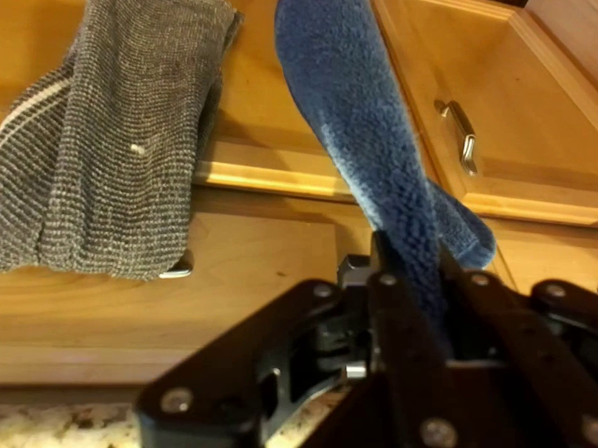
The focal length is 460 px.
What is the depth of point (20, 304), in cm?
25.3
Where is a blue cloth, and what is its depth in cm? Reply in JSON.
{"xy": [395, 186], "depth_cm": 15.5}
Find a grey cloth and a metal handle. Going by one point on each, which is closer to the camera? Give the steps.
Grey cloth: at (106, 127), depth ≈ 28.5 cm
Metal handle: at (451, 108), depth ≈ 49.2 cm
Depths: 28.5 < 49.2
Closer to the camera: grey cloth
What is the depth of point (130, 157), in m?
0.288
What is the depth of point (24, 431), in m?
0.203
